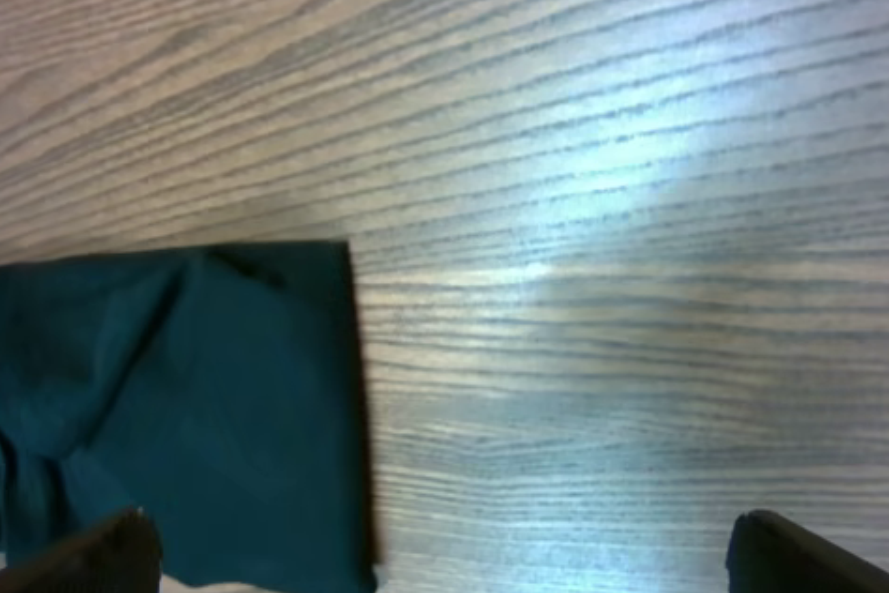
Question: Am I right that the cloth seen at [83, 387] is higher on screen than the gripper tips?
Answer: Yes

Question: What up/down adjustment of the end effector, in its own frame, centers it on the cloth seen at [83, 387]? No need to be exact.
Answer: Down: 9cm

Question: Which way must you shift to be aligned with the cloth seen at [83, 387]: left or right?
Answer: Left

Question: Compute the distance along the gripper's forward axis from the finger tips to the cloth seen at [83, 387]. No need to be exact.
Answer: 19cm

